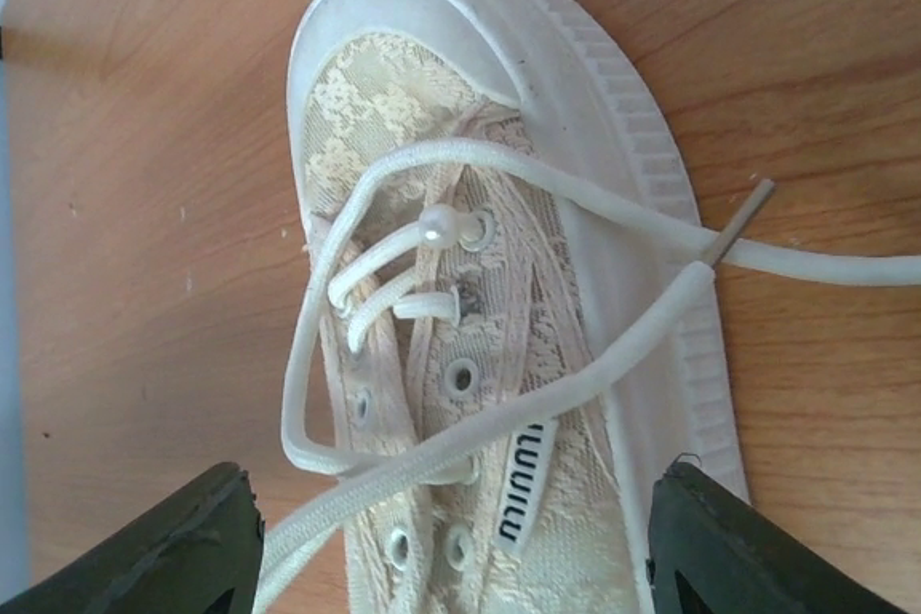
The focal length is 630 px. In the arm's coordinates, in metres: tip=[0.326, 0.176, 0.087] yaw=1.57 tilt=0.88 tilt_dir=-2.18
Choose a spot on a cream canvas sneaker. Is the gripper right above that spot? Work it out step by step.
Cream canvas sneaker: pixel (510, 307)
Going straight down, the gripper lands at: (539, 467)
Gap right in the picture ≈ -0.011 m
Gap up in the picture ≈ 0.027 m
Picture right, in the arm's axes = (cos(yaw), sin(yaw)) = (cos(1.57), sin(1.57)) = (0.001, 1.000)
Picture up, in the arm's axes = (-sin(yaw), cos(yaw)) = (-1.000, 0.001)
Move = gap right × picture right + gap up × picture up = -0.011 × (0.001, 1.000) + 0.027 × (-1.000, 0.001) = (-0.027, -0.011) m
New position = tip + move = (0.326, 0.176) + (-0.027, -0.011) = (0.299, 0.165) m
Distance to move = √((-0.027)² + (-0.011)²) = 0.029 m
Lined up (within 0.02 m)? 0.029 ≥ 0.02, so no
